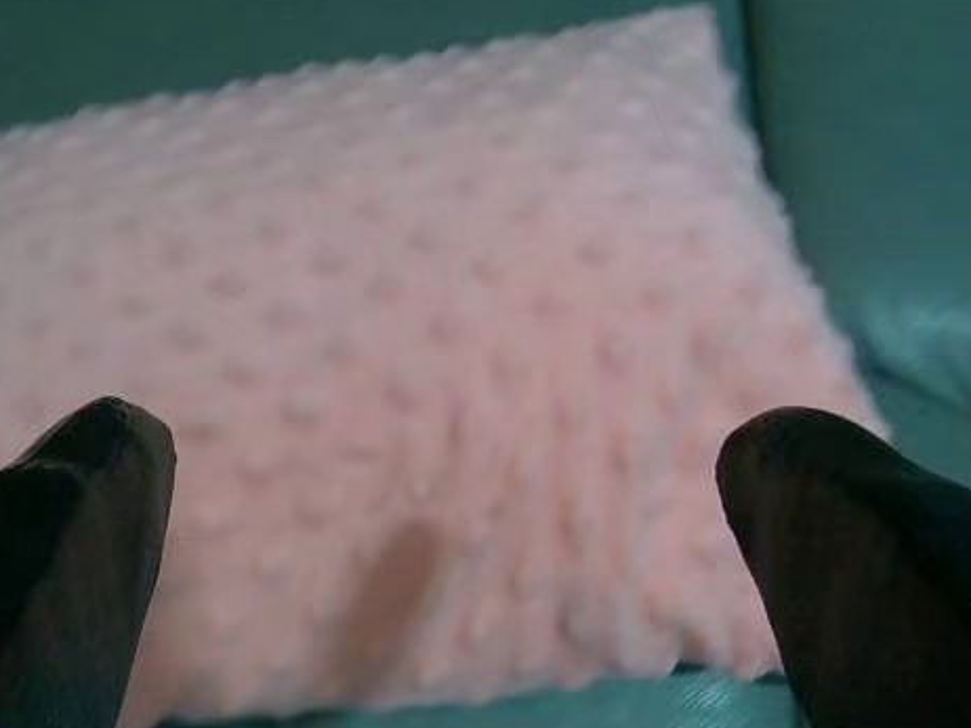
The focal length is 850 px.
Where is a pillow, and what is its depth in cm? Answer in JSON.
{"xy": [452, 310], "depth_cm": 22.0}
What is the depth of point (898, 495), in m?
0.076
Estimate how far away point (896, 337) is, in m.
0.319
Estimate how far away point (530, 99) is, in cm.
25.8
